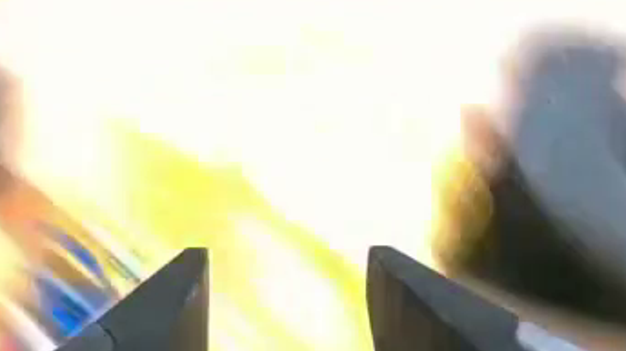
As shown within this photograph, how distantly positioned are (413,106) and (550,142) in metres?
0.079

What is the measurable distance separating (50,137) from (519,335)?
1.449 ft

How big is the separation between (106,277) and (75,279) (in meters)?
0.025

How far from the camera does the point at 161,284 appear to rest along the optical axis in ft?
0.273

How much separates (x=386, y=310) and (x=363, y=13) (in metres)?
0.346

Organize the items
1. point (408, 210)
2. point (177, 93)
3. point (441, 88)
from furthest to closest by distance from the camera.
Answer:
point (177, 93)
point (441, 88)
point (408, 210)

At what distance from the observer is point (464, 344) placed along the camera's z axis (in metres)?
0.072

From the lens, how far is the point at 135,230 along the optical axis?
0.376 metres

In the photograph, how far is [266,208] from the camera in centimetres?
35.8

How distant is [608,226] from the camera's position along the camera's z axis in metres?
0.302

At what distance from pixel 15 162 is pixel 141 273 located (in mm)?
170

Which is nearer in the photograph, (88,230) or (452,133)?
(452,133)

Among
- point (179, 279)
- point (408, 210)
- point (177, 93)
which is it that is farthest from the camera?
point (177, 93)

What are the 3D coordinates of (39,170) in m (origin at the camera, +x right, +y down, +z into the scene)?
(-0.212, -0.004, 0.430)

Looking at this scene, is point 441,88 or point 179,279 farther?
point 441,88

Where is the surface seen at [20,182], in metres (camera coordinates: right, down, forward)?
(-0.227, 0.006, 0.429)

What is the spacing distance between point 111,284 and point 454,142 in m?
0.225

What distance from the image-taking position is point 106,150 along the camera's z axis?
0.421 meters

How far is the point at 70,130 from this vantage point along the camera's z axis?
442 millimetres

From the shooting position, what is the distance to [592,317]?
0.283 m

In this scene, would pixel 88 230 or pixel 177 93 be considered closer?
pixel 88 230

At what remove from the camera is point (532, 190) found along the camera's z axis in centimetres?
31.8

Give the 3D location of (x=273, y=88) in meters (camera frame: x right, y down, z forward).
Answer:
(-0.028, -0.060, 0.404)
